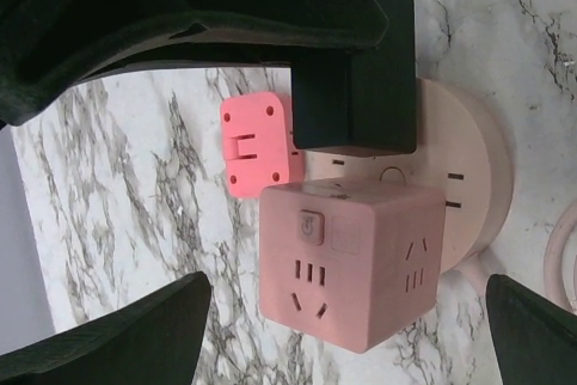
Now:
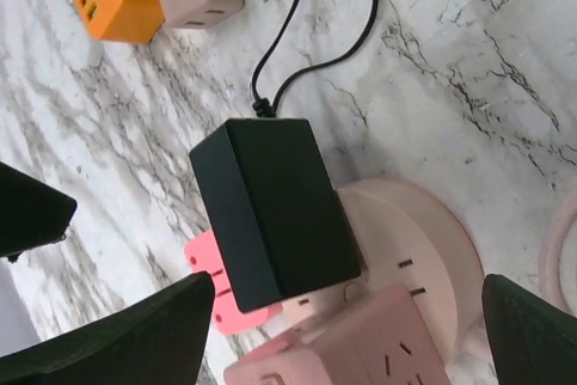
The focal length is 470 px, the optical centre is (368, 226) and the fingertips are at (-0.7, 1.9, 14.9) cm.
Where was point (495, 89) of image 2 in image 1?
out of view
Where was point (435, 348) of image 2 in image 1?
[440, 256]
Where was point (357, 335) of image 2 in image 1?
[403, 215]
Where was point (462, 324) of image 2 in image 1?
[472, 249]
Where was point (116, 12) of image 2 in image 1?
out of view
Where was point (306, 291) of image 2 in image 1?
[369, 145]
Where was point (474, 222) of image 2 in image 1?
[519, 163]
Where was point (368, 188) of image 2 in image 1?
[447, 88]
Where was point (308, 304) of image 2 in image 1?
[341, 166]
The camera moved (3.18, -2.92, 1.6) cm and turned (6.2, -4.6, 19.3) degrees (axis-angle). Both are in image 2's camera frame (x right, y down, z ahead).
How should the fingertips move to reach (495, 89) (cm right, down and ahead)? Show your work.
Same point in image 1: out of view, so can't triangulate
Estimated depth ≈ 18.4 cm
Right of the camera = (x − centre x) × depth / focal length = (495 − 368) × 18.4 / 470 = 5.0 cm
Down from the camera = (y − centre y) × depth / focal length = (89 − 226) × 18.4 / 470 = -5.4 cm
Offset = (right, down, depth) − fingertips = (5.0, -5.4, 18.4) − (-0.7, 1.9, 14.9) = (5.7, -7.3, 3.5) cm
Between the fingers? no
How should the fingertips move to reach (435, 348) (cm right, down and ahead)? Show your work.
Same point in image 1: (440, 256)
Lens distortion: small
Without the rotation = (440, 256) rotated by (-6.2, 4.6, -19.3) degrees = (494, 275)
Parallax in y = 275 − 348 = -73 px
Pixels from centre = 275 − 226 = 49 px
Depth = (focal length × move down − pixels from centre × move ahead) / parallax = (470 × (-2.92) − 49 × 1.6) / (-73) = (-1372.4 − 78.4) / (-73) = -1450.8 / (-73) = 19.9 cm
Right of the camera = (x − centre x) × depth / focal length = (435 − 368) × 19.9 / 470 = 2.8 cm
Down from the camera = (y − centre y) × depth / focal length = (348 − 226) × 19.9 / 470 = 5.2 cm
Offset = (right, down, depth) − fingertips = (2.8, 5.2, 19.9) − (-0.7, 1.9, 14.9) = (3.5, 3.3, 5.0) cm
Between the fingers? no
